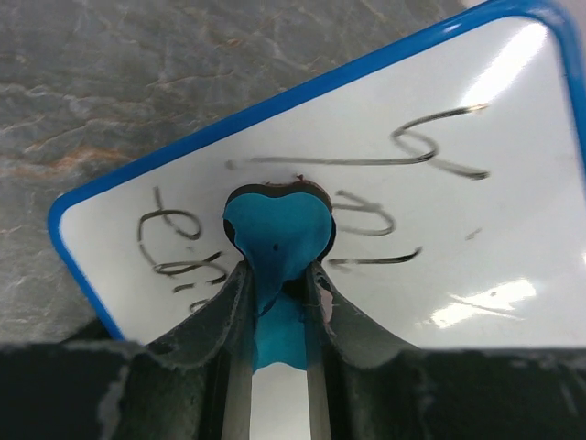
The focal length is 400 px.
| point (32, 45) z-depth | 187 millimeters |
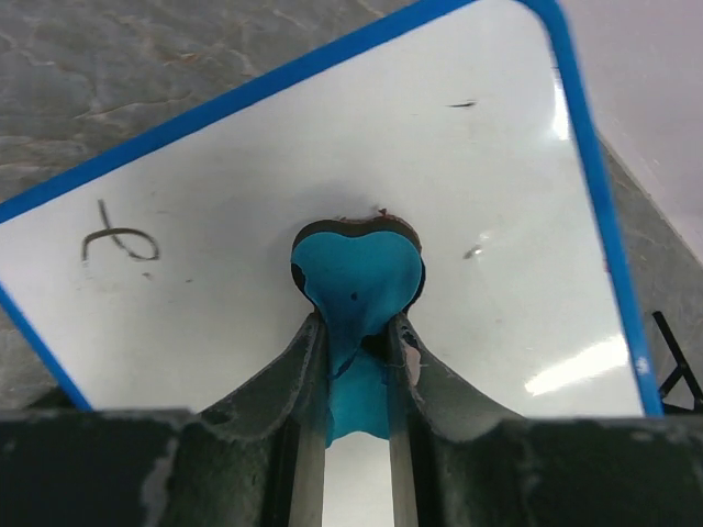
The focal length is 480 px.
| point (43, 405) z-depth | 205 millimeters |
